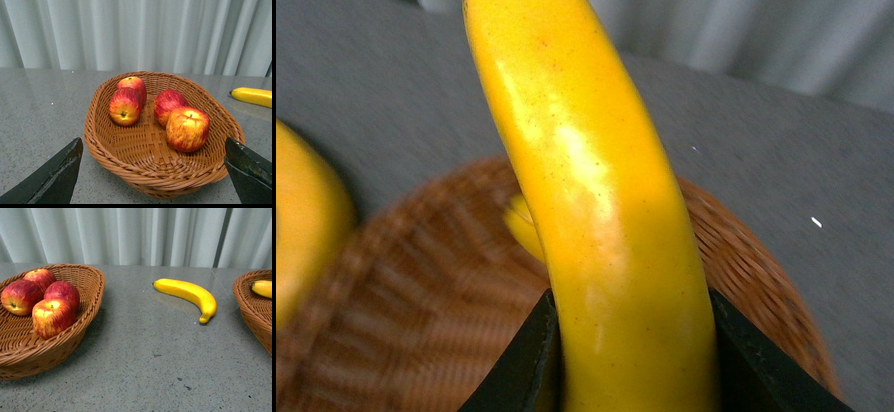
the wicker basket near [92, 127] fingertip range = 0.167 m
